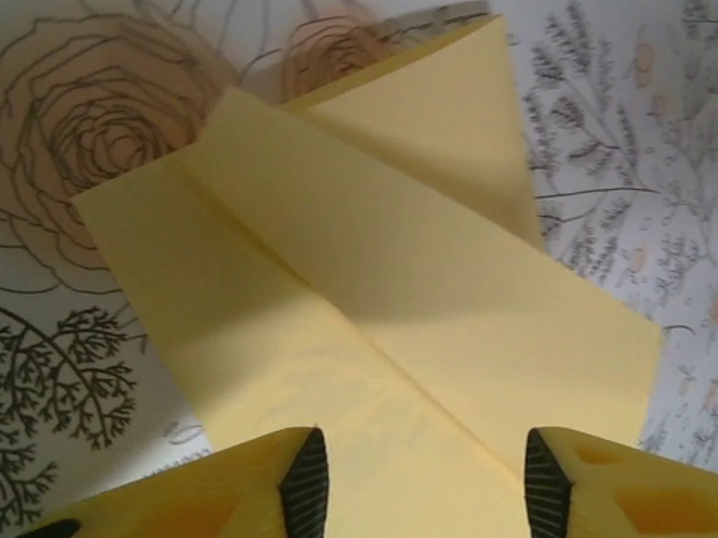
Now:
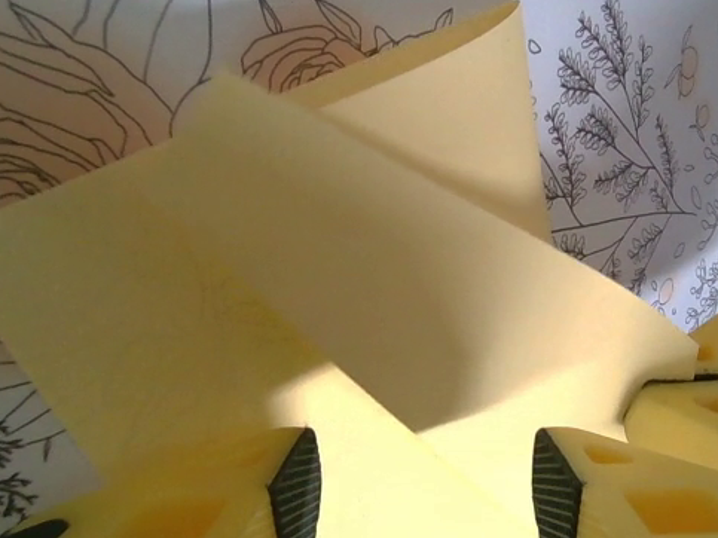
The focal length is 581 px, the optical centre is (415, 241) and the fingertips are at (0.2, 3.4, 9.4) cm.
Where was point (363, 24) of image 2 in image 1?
[378, 17]
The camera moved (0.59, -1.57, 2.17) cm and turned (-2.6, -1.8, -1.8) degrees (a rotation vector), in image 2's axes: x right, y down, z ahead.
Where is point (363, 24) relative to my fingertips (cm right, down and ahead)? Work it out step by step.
In image 1: (378, 17)
Lens distortion: small
With the camera's turn undone = (378, 17) rotated by (2.6, 1.8, 1.8) degrees = (403, -14)
Shift in x = 403 - 363 = 40 px
Pixels from centre = 403 - 415 = -12 px
Depth = (focal length * move right - pixels from centre * move ahead) / shift = (581 * 0.59 - (-12) * 2.17) / 40 = (342.79 - (-26.04)) / 40 = 368.83 / 40 = 9.2 cm
Right of the camera = (x - centre x) * depth / focal length = (363 - 415) * 9.2 / 581 = -0.8 cm
Down from the camera = (y - centre y) * depth / focal length = (24 - 241) * 9.2 / 581 = -3.4 cm
Offset = (right, down, depth) - fingertips = (-0.8, -3.4, 9.2) - (0.2, 3.4, 9.4) = (-1.0, -6.8, -0.2) cm
Between the fingers? no
